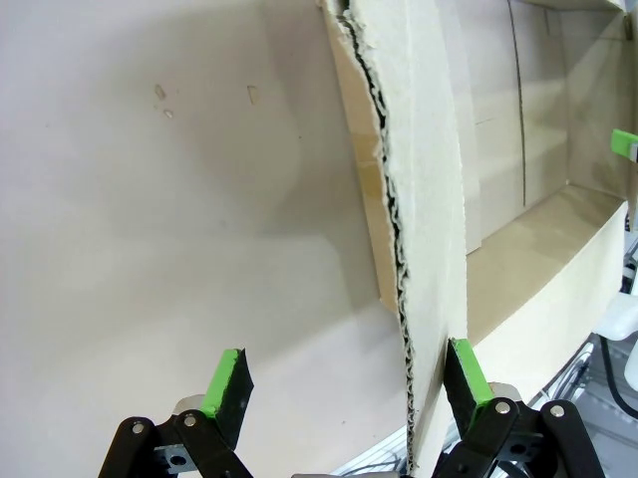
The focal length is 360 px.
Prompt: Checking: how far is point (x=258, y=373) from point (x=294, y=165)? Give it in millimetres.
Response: ~166 mm.

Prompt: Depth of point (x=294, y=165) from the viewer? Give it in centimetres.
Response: ~23.7 cm.

